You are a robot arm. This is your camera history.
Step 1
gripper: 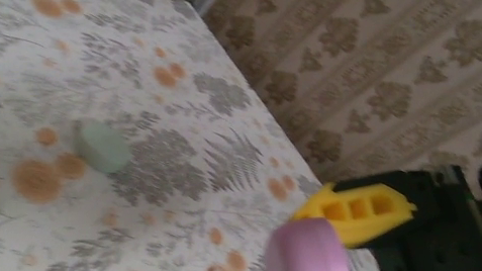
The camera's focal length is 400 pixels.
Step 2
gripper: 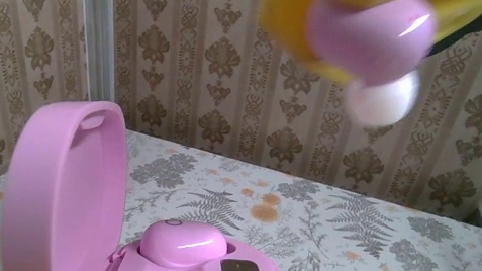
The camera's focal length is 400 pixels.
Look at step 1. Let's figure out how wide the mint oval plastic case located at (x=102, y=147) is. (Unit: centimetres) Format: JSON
{"value_cm": 4.7}
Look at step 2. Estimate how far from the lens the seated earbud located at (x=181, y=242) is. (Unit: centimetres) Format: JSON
{"value_cm": 9.0}
